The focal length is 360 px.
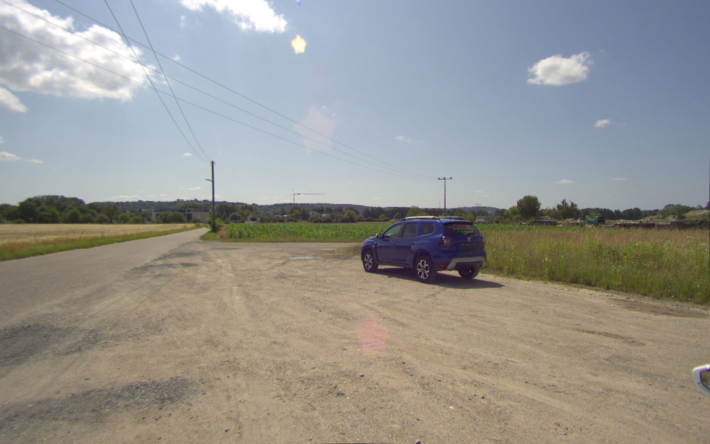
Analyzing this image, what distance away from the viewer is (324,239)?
25046 millimetres

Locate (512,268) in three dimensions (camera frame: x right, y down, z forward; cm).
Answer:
(461, 126, 1081)

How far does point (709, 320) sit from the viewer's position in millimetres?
5679

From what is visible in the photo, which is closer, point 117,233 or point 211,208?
point 117,233

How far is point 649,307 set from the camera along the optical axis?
6.75m

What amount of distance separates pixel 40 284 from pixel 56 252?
9015mm

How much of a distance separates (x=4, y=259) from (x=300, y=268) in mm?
10556

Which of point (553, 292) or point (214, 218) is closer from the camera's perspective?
point (553, 292)

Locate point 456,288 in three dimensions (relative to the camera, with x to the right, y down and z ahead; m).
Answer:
(2.20, 1.36, 8.15)

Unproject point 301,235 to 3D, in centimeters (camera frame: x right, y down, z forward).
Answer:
(-398, 72, 2600)

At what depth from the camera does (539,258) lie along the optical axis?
34.4 feet

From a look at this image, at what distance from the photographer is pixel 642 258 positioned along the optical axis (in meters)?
9.48

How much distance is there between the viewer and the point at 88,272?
32.7 ft

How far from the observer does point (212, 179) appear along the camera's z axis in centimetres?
4350

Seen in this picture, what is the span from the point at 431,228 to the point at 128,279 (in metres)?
7.74

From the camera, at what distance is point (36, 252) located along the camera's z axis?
1530cm

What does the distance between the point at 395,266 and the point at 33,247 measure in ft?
51.7

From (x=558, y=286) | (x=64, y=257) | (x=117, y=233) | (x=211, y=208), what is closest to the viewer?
(x=558, y=286)

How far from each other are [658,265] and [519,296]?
350 centimetres

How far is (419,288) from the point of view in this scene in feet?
26.2

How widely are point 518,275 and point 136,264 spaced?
12002 mm

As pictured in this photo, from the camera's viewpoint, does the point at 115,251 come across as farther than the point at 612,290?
Yes

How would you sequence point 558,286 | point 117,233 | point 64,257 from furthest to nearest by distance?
point 117,233, point 64,257, point 558,286
